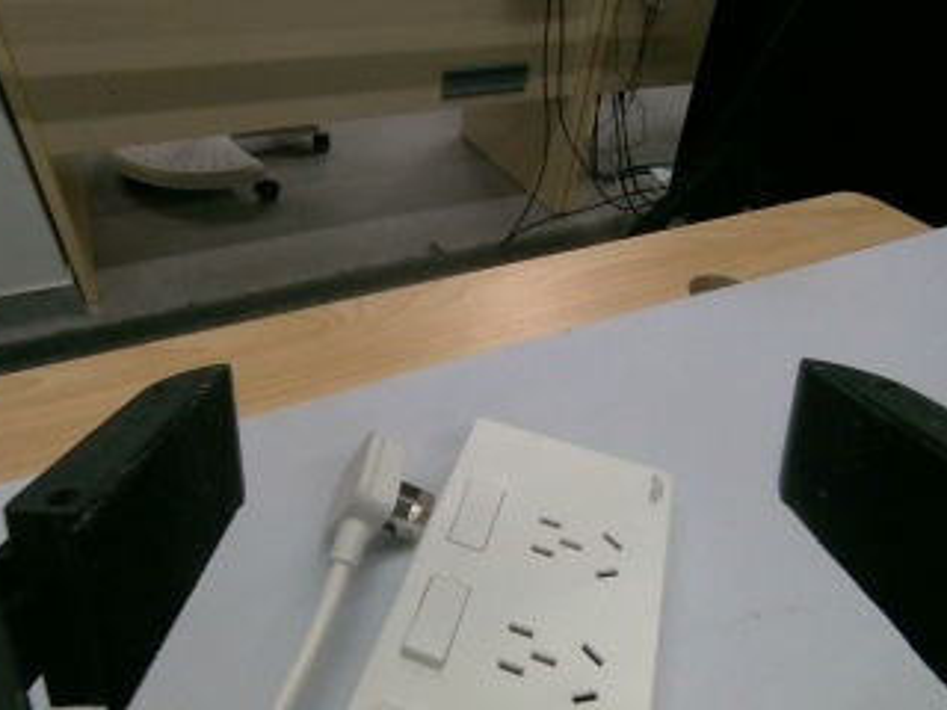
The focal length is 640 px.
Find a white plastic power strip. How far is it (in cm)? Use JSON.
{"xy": [522, 628], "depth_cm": 20.6}
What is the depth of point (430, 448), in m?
0.293
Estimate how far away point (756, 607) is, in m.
0.244
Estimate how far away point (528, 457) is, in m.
0.260
